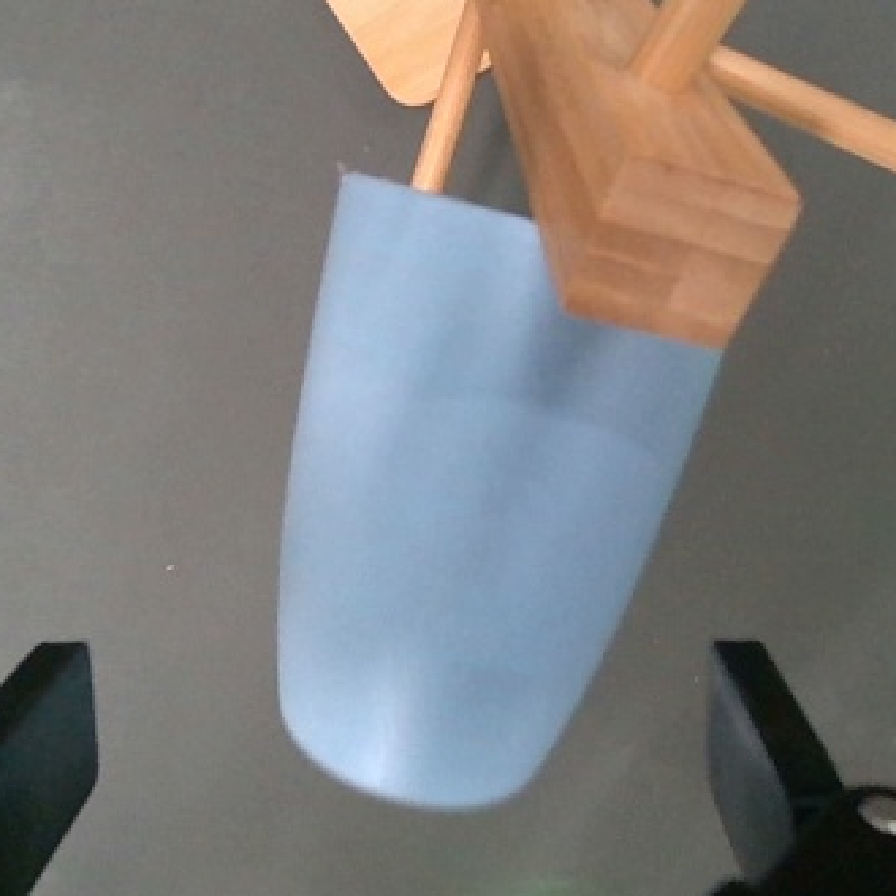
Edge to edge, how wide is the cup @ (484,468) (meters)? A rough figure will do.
0.07 m.
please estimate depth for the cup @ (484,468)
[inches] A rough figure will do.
7 in.
